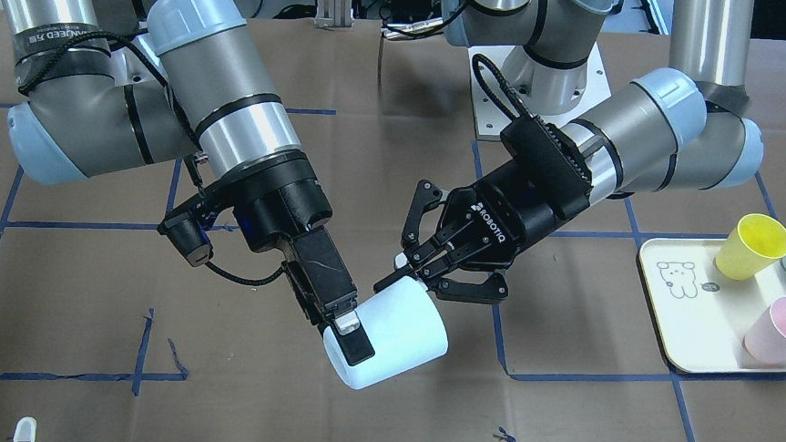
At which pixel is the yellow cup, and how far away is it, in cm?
(756, 242), 93.5 cm
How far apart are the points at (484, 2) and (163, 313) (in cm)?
63.2
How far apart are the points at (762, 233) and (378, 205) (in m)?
0.573
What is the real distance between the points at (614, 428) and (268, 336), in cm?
47.9
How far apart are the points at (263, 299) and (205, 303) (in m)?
0.082
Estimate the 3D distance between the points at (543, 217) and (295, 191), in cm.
20.9
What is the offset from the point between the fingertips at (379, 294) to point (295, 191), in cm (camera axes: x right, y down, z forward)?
-6.6, -8.2, -4.9
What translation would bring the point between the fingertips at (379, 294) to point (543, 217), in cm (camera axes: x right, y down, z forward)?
13.9, -6.6, -0.9
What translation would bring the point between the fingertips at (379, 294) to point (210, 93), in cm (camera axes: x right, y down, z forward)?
-13.2, -15.8, -5.1
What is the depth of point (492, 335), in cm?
89.6
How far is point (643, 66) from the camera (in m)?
1.193
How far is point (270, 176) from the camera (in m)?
0.493
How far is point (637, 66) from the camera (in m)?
1.191
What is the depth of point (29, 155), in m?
0.564
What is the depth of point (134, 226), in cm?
95.5
